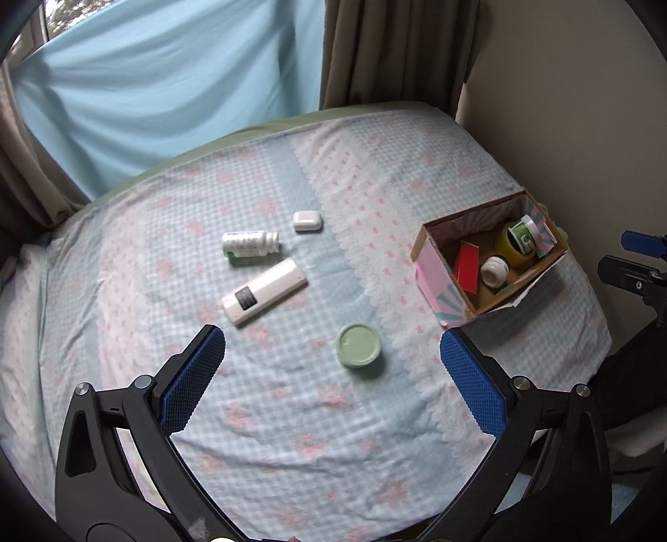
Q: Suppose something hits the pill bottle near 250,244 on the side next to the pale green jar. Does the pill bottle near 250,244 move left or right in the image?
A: Left
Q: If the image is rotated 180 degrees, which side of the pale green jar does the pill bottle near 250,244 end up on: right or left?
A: Right
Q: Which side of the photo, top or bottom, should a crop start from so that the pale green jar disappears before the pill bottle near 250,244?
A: Bottom
